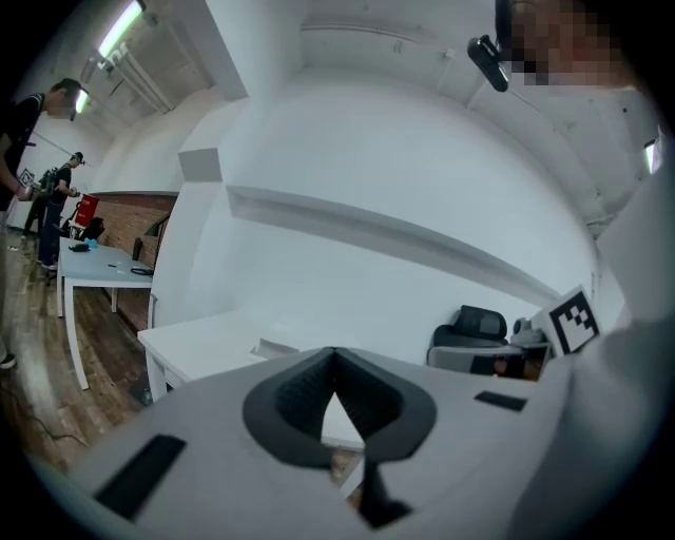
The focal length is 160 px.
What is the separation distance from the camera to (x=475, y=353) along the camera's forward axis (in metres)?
0.120

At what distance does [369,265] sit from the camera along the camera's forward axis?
35.16 inches

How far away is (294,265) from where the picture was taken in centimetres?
89.3

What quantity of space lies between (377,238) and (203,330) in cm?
96.8

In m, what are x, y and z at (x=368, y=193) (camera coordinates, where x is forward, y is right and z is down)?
(0.764, 0.161, -0.393)

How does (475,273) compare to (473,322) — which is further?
(475,273)

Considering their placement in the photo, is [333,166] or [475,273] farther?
[475,273]

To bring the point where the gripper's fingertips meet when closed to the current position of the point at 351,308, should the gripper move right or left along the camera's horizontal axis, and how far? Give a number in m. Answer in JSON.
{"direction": "right", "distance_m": 0.073}

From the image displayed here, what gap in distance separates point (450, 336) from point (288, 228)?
1.185 meters

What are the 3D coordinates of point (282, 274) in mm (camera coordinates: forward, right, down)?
(888, -319, 29)

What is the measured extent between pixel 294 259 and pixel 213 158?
76.7cm

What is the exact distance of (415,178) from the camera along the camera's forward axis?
0.773 meters

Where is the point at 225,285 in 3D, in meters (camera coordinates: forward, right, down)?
(0.881, -0.708, 0.099)

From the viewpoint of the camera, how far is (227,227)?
2.929 feet

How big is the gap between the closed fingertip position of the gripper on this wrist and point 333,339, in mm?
820

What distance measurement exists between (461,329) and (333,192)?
1.072 meters

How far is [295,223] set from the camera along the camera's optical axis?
91.3 centimetres

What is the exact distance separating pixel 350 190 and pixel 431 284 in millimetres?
720

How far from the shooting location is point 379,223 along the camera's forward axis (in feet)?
2.864

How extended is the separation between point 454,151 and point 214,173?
1.553 metres

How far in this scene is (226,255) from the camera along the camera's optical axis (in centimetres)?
89.7

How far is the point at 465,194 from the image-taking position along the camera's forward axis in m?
0.769

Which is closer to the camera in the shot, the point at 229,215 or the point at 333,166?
the point at 333,166

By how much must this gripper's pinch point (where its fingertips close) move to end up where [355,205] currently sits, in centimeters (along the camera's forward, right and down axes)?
(64.8, 8.5, -37.7)

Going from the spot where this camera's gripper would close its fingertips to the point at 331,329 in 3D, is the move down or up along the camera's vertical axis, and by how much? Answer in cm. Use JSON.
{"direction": "down", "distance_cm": 28.4}
